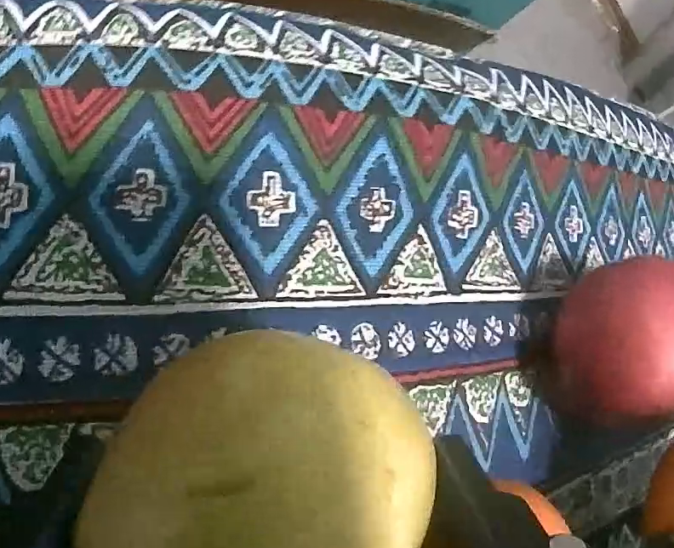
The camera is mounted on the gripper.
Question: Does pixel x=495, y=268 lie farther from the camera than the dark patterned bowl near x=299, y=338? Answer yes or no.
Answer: I don't see a dark patterned bowl.

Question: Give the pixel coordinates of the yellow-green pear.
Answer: x=257, y=496

